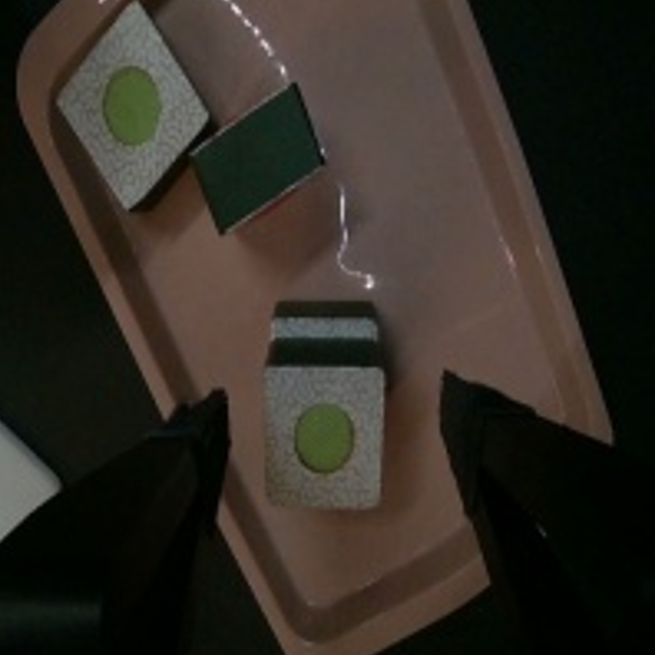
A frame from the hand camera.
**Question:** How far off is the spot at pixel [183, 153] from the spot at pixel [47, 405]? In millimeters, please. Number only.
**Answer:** 98

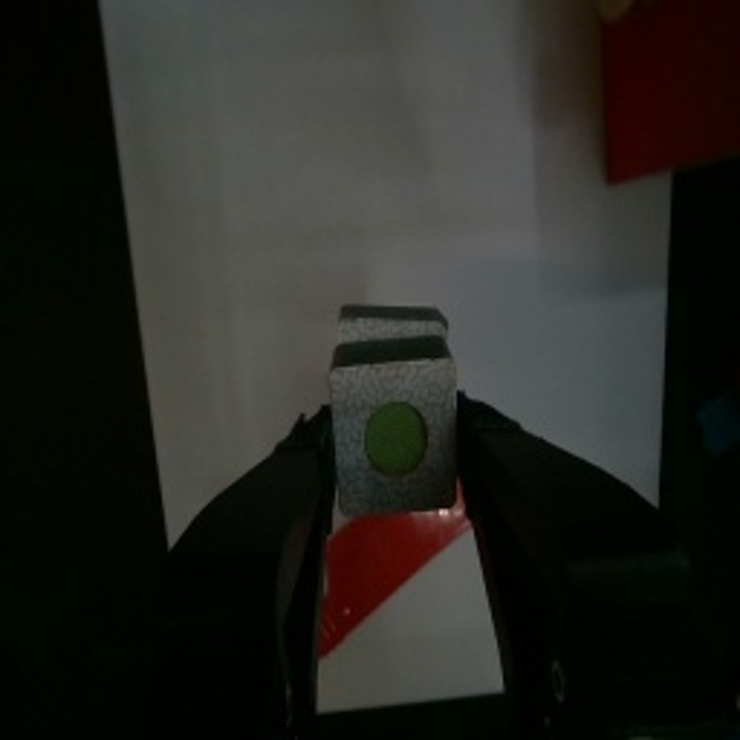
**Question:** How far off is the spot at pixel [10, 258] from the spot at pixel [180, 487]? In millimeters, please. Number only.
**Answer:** 116

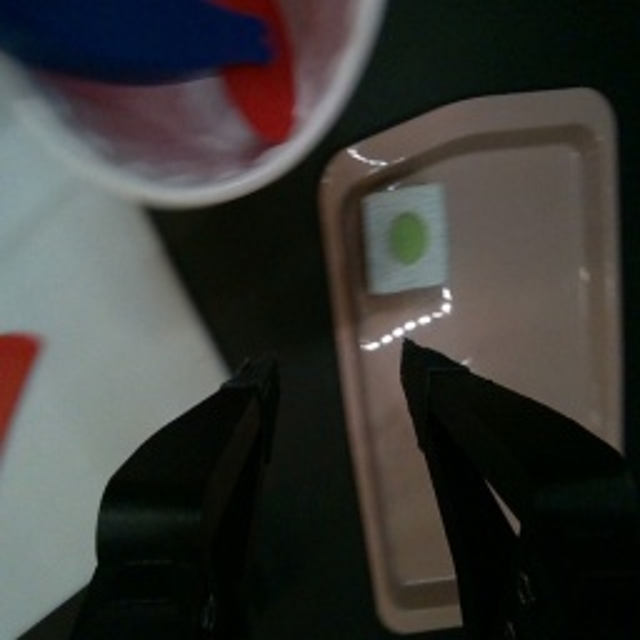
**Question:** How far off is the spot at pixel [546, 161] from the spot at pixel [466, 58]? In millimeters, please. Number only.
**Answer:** 63

